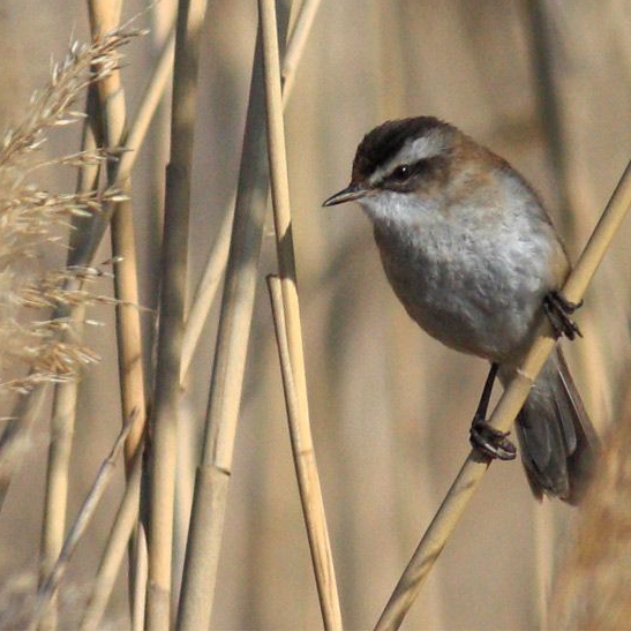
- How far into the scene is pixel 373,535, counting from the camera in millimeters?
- 542 mm
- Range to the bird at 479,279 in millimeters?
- 487 mm
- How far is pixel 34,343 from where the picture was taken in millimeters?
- 358 mm
